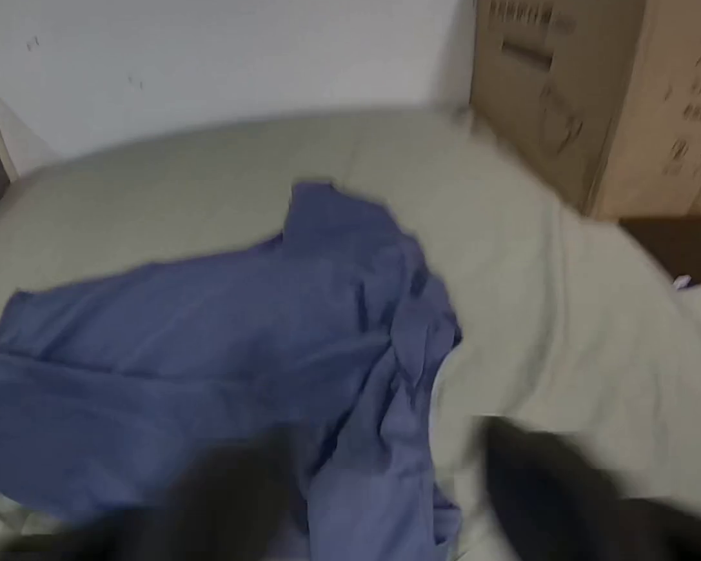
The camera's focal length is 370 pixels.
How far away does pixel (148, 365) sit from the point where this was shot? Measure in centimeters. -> 33.7 cm
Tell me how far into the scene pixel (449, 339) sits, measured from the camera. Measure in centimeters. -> 31.3 cm
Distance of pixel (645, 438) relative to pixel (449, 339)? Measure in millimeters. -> 198 mm
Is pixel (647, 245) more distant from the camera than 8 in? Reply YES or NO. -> YES
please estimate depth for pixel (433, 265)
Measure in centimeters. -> 38.8 cm
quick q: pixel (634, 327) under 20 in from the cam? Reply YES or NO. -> YES
